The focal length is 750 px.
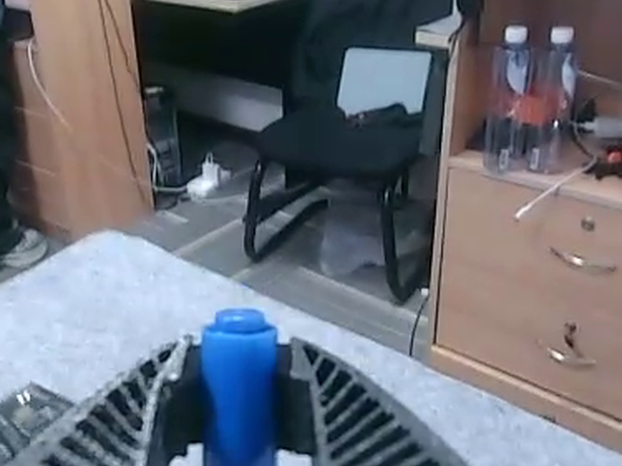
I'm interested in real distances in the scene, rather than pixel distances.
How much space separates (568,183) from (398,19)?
0.876 m

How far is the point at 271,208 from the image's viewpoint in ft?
7.395

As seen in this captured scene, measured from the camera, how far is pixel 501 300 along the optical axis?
1403mm

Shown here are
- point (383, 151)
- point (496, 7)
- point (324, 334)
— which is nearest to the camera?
point (324, 334)

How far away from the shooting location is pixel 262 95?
2.680 meters

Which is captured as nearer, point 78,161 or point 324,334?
point 324,334

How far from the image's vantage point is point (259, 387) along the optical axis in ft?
0.415

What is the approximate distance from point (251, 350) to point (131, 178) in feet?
7.524

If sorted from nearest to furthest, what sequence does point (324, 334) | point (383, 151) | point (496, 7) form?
point (324, 334)
point (496, 7)
point (383, 151)

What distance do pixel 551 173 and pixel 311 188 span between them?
1168mm

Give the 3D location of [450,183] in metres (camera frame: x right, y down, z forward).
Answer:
(0.257, -0.092, 1.376)

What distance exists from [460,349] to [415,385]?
95.6cm

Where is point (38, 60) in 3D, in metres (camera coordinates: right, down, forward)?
(-0.716, -0.454, 1.973)

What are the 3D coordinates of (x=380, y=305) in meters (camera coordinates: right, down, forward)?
(0.181, 0.190, 1.936)

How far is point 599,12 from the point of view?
4.114ft

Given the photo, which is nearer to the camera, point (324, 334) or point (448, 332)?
point (324, 334)

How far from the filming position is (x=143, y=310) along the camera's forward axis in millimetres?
702

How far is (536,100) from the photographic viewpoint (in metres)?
1.258

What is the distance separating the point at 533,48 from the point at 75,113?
1.336 meters

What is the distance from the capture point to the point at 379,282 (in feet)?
6.641

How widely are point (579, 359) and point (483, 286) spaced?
0.213 meters

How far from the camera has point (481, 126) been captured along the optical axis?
4.493 ft
